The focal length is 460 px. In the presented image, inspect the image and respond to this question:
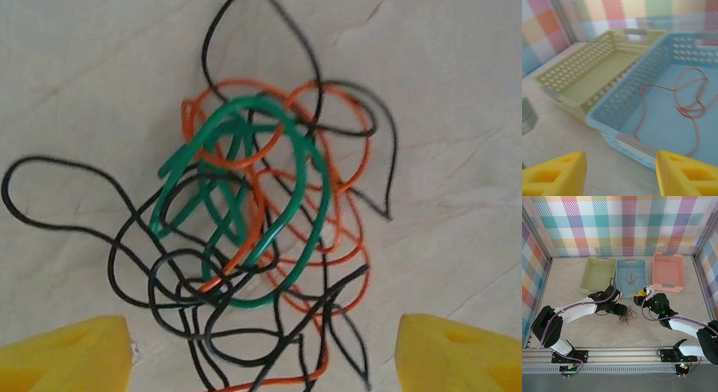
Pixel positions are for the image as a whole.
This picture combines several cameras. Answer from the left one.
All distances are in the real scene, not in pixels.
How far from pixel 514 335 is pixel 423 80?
0.142 m

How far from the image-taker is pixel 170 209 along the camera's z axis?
161mm

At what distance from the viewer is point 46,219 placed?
147 millimetres

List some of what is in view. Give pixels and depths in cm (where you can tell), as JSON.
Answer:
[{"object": "green cable", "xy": [304, 174]}, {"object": "table", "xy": [501, 45], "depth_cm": 21.3}]

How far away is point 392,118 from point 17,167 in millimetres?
143

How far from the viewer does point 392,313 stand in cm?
20.7

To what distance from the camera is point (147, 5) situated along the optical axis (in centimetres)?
14.9

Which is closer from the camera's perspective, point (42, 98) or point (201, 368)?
point (42, 98)

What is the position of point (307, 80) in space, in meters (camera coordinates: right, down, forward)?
(0.018, -0.045, 0.176)

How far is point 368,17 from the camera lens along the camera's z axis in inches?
7.19

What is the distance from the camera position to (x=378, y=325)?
20.5 centimetres

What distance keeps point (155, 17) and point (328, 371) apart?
0.154 metres

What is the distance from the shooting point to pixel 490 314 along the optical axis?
23.2 cm

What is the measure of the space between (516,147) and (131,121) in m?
0.184

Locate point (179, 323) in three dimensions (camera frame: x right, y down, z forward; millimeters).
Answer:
(-29, 45, 168)

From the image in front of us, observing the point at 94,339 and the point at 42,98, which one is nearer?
the point at 94,339

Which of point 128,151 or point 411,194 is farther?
point 411,194

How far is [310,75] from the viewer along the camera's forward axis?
176 millimetres
